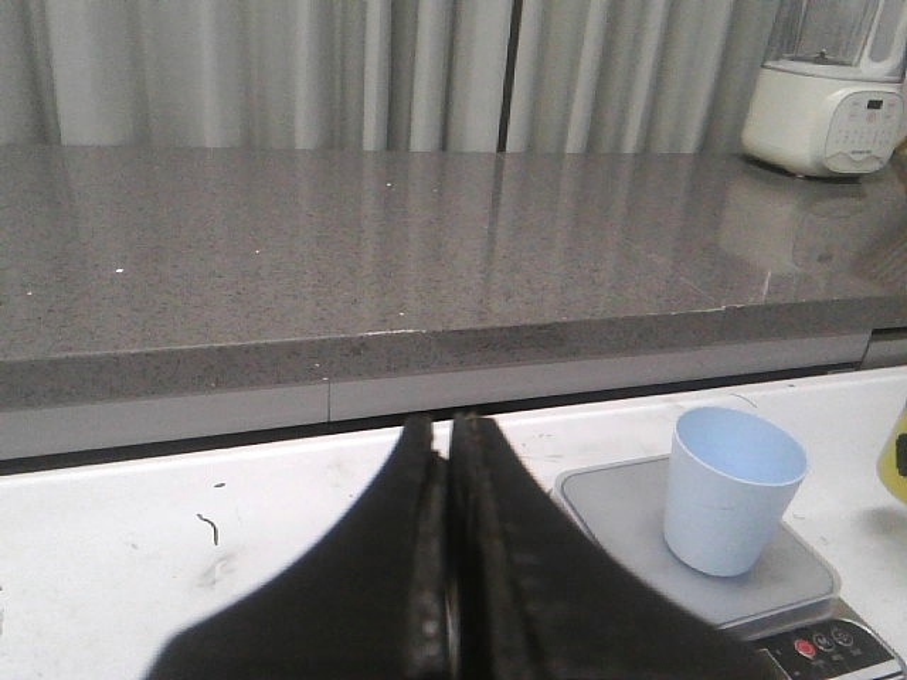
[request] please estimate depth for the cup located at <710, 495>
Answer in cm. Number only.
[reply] 39.7
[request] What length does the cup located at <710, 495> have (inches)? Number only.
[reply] 4.0
